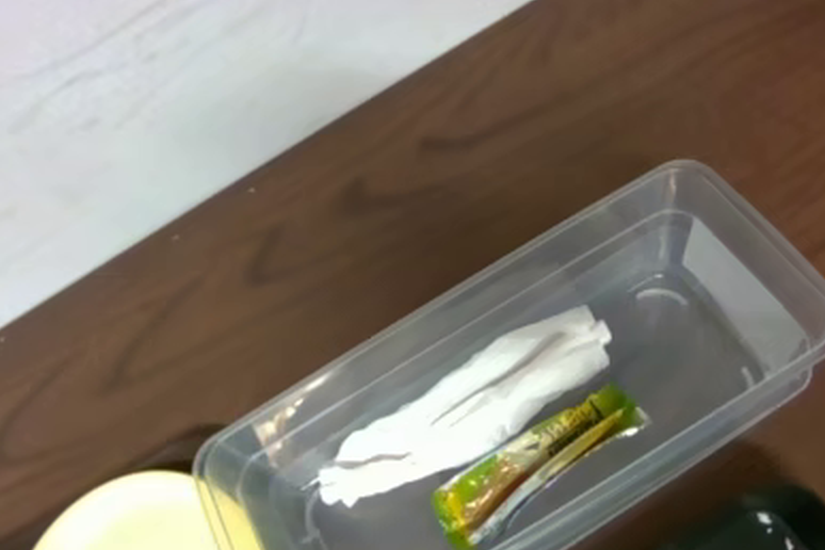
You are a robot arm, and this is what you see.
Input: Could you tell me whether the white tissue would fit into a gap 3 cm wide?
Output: Nope
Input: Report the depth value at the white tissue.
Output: 42.4 cm
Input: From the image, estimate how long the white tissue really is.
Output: 19.9 cm
